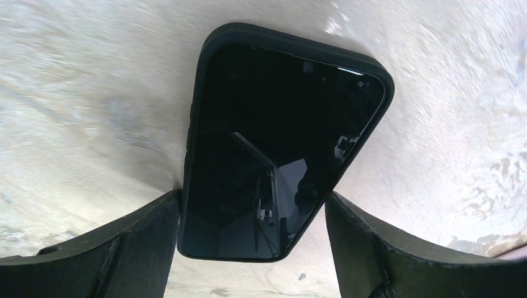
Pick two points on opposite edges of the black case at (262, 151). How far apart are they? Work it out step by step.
True span ≈ 7.8 cm
Endpoints: (187, 132), (344, 173)
Span in pixels = √((344 − 187)² + (173 − 132)²) = 162 px
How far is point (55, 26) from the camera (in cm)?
8.6
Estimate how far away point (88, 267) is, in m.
0.066
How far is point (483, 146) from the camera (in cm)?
14.9
